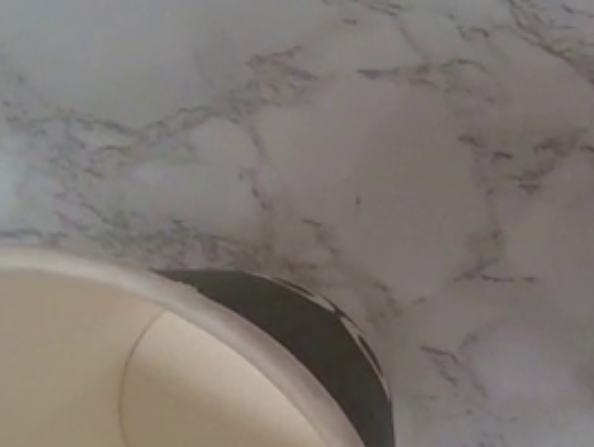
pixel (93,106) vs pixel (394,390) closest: Pixel (394,390)
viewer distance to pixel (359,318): 20 cm
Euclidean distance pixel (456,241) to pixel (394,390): 4 cm
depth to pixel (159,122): 22 cm
